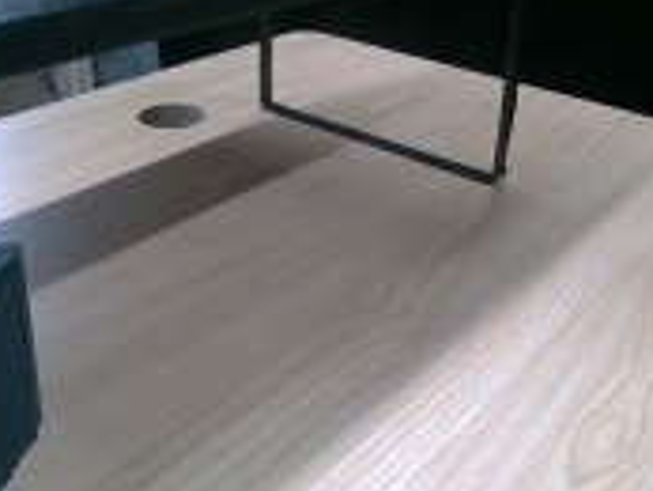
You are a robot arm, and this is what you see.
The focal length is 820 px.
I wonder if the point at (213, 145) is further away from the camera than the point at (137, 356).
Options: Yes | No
Yes
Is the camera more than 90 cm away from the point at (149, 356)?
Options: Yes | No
No
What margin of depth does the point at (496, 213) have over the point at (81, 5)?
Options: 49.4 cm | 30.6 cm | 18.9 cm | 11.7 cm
30.6 cm
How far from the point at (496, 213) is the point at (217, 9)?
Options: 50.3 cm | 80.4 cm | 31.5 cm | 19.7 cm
31.5 cm
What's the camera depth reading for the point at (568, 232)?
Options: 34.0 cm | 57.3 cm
57.3 cm
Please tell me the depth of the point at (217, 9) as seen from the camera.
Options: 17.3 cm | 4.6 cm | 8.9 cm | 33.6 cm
33.6 cm
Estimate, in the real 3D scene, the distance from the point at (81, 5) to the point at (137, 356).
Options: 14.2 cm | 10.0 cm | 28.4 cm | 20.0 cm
20.0 cm
